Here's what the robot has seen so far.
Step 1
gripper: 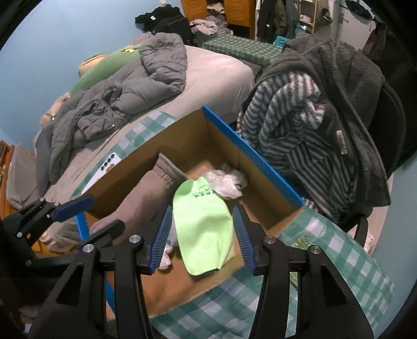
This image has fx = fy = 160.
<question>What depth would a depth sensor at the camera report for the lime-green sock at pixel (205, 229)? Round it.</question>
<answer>9 inches</answer>
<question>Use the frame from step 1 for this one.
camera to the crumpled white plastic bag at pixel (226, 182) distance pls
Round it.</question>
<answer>10 inches</answer>
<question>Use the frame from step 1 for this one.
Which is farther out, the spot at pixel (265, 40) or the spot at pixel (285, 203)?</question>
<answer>the spot at pixel (265, 40)</answer>
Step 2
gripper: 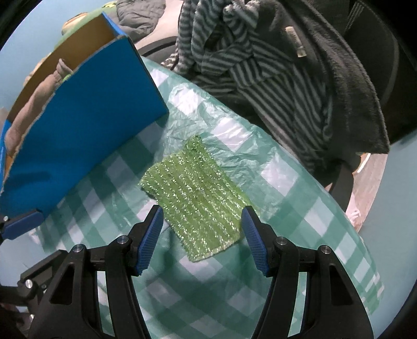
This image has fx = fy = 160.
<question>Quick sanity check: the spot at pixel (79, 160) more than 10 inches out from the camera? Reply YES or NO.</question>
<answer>NO</answer>
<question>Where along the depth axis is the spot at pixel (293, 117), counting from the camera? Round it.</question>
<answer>12 inches</answer>
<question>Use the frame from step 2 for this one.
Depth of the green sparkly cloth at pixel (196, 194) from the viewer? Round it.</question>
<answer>6 inches</answer>
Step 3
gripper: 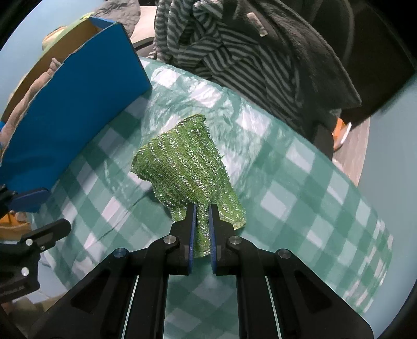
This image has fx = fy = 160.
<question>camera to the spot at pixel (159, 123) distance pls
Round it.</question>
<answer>7 inches</answer>
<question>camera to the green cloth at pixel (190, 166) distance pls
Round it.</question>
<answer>5 inches</answer>
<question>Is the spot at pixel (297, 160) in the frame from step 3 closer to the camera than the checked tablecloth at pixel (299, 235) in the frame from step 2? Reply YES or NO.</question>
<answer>NO</answer>
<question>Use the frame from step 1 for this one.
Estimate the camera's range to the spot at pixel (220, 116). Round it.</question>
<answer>39 inches</answer>
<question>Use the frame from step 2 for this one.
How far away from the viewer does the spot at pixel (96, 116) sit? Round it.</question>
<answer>5 inches</answer>
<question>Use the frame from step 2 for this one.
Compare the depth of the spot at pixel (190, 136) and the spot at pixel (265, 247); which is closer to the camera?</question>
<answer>the spot at pixel (265, 247)</answer>
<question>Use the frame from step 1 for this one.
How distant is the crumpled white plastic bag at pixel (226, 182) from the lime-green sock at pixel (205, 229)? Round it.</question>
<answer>3 inches</answer>
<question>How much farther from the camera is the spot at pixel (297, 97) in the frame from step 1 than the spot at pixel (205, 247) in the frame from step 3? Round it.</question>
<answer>6 inches</answer>
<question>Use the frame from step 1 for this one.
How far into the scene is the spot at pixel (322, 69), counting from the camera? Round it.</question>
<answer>9 inches</answer>
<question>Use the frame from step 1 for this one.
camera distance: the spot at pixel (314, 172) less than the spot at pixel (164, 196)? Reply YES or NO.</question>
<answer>NO</answer>
